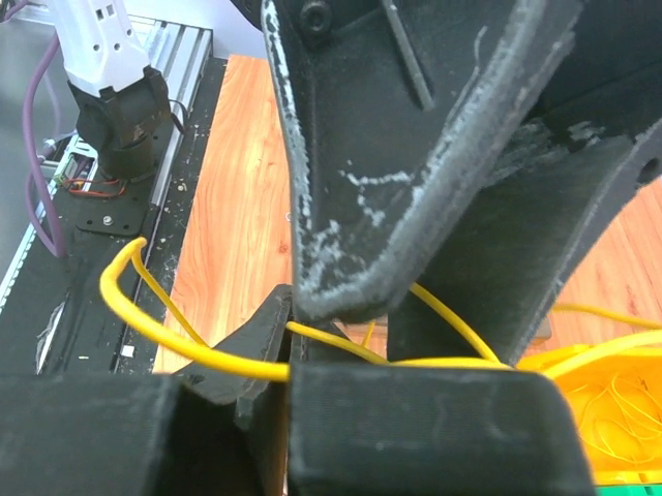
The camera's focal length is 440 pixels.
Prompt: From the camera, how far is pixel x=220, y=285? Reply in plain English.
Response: Estimated at 487 millimetres.

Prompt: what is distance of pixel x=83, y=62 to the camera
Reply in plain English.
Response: Roughly 379 millimetres.

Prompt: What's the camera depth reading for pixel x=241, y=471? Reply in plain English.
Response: The depth is 63 millimetres.

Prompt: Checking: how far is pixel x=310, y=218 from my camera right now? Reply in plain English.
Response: Depth: 65 millimetres.

